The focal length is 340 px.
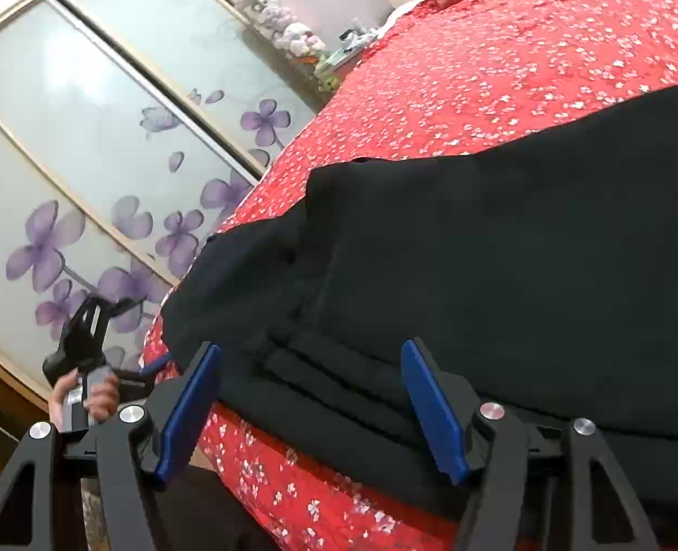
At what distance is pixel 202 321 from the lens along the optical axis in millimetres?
338

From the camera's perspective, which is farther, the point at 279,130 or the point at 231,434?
the point at 279,130

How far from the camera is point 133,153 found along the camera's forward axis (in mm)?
1447

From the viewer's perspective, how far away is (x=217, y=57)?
1731 millimetres

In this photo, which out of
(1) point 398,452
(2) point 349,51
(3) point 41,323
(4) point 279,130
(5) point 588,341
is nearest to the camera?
(5) point 588,341

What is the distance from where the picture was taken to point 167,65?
152.6 cm

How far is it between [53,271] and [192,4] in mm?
1906

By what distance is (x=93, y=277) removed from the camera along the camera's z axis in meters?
1.308

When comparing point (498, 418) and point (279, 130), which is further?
point (279, 130)

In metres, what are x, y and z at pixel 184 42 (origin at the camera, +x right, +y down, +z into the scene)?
(-0.934, -1.445, 1.578)

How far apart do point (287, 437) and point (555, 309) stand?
0.504ft

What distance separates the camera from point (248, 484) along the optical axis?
0.639 ft

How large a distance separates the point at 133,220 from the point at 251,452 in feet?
5.347

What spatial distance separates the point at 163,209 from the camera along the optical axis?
1572 mm

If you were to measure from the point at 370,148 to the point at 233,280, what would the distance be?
26.9 cm

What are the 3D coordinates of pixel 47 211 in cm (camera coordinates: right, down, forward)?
(-136.3, -28.6, 114.0)

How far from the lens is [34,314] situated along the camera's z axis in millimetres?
1085
